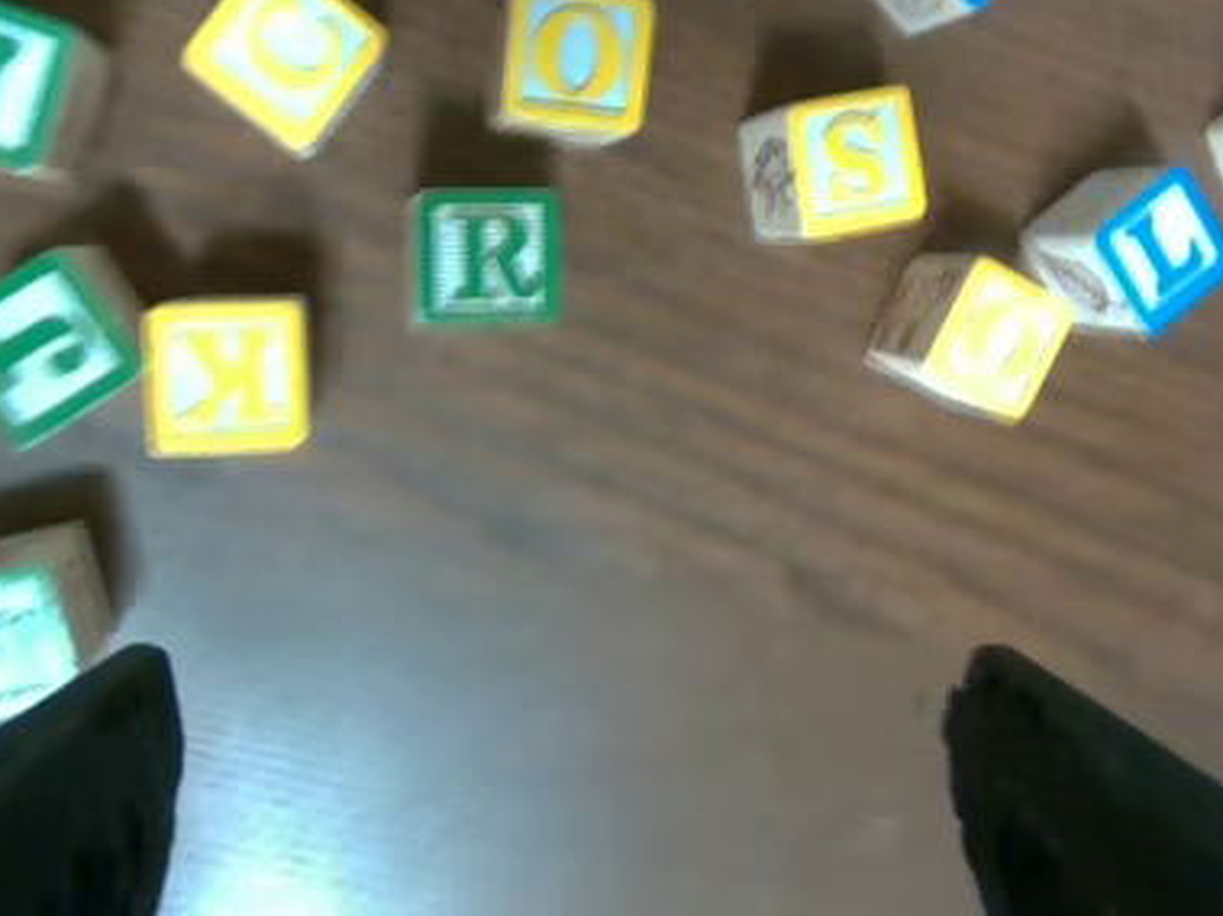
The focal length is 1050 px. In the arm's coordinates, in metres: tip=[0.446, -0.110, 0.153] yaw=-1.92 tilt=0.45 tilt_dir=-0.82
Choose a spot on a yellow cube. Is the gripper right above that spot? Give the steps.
Yellow cube: at (285, 46)
Spot straight below the gripper: (409, 437)
Gap right in the picture: about -0.028 m
Gap up in the picture: about 0.085 m
Picture right, in the arm's axes = (cos(yaw), sin(yaw)) = (cos(-1.92), sin(-1.92)) = (-0.342, -0.940)
Picture up, in the arm's axes = (-sin(yaw), cos(yaw)) = (0.940, -0.342)
Move = gap right * picture right + gap up * picture up = -0.028 * (-0.342, -0.940) + 0.085 * (0.940, -0.342) = (0.089, -0.003) m
Target = tip + move = (0.446, -0.110) + (0.089, -0.003) = (0.535, -0.113) m
Distance to move = sqrt(0.089^2 + (-0.003)^2) = 0.089 m
Lined up (within 0.02 m)? 0.089 >= 0.02, so no
